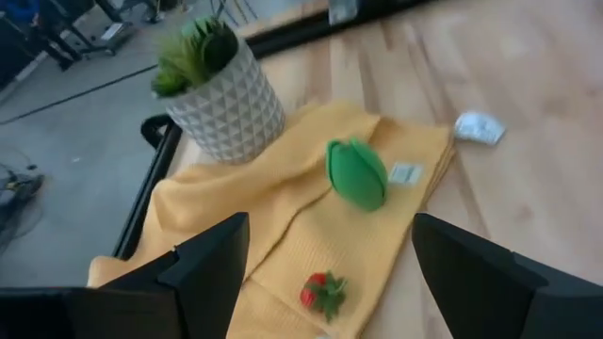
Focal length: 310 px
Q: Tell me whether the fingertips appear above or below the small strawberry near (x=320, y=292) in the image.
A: Above
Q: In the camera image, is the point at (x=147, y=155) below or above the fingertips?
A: Above
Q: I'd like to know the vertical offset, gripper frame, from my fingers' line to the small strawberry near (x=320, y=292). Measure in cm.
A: Down 12.4 cm
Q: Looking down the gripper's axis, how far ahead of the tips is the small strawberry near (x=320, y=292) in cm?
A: About 10.8 cm
